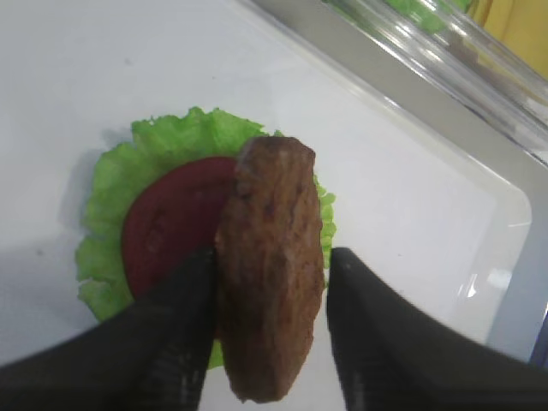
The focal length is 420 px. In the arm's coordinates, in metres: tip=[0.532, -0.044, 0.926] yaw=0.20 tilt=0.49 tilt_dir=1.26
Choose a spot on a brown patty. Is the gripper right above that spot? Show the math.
Brown patty: pixel (269, 278)
Going straight down, the gripper lands at: (274, 278)
Error right in the image ≈ -0.005 m
Error up in the image ≈ 0.002 m
Image right, in the arm's axes = (cos(yaw), sin(yaw)) = (cos(0.20), sin(0.20)) = (0.980, 0.199)
Image up, in the arm's axes = (-sin(yaw), cos(yaw)) = (-0.199, 0.980)
Move = error right × image right + error up × image up = -0.005 × (0.980, 0.199) + 0.002 × (-0.199, 0.980) = (-0.005, 0.001) m
Target = tip + move = (0.532, -0.044) + (-0.005, 0.001) = (0.527, -0.043) m
Distance to move = √((-0.005)² + 0.001²) = 0.005 m
Lined up (within 0.02 m)? 0.005 < 0.02, so yes
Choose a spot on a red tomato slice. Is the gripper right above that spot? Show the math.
Red tomato slice: pixel (166, 228)
Going straight down, the gripper lands at: (274, 278)
Error right in the image ≈ -0.030 m
Error up in the image ≈ 0.011 m
Image right, in the arm's axes = (cos(yaw), sin(yaw)) = (cos(0.20), sin(0.20)) = (0.980, 0.199)
Image up, in the arm's axes = (-sin(yaw), cos(yaw)) = (-0.199, 0.980)
Move = error right × image right + error up × image up = -0.030 × (0.980, 0.199) + 0.011 × (-0.199, 0.980) = (-0.032, 0.005) m
Target = tip + move = (0.532, -0.044) + (-0.032, 0.005) = (0.500, -0.039) m
Distance to move = √((-0.032)² + 0.005²) = 0.032 m
Lined up (within 0.02 m)? 0.032 ≥ 0.02, so no
